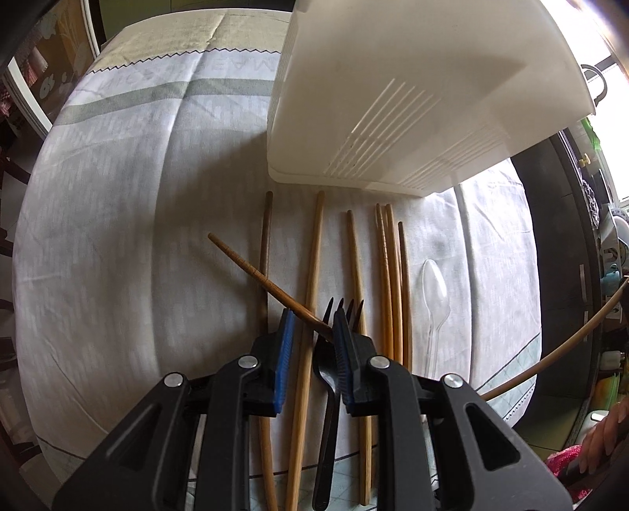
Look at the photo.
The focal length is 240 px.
Can you tell how far the tablecloth at (x=118, y=236) is from the camera?
Answer: 11.0 cm.
Which is the far one, the point at (x=186, y=172) or the white utensil holder at (x=393, y=98)?
Answer: The point at (x=186, y=172).
How far is it from the tablecloth at (x=118, y=236) over to the point at (x=186, y=172)?
Answer: 5.8 cm.
Roughly how far is the point at (x=423, y=405) from the white utensil holder at (x=393, y=98) in the actual scene?
Answer: 10.8 cm.
Report the point-to-point distance between the point at (x=289, y=281) and the point at (x=229, y=81).
Answer: 16.6 cm.
The point at (x=120, y=357) or the point at (x=164, y=403), which one's closer?
Answer: The point at (x=164, y=403).
